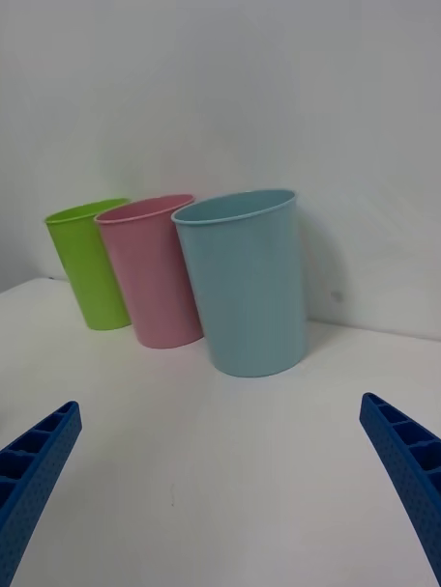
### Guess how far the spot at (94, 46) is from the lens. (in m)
0.647

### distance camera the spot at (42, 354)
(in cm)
69.3

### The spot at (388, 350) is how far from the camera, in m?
0.513

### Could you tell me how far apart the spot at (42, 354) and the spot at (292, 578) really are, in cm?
57.2

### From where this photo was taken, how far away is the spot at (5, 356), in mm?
703

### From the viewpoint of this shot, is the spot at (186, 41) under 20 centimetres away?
No

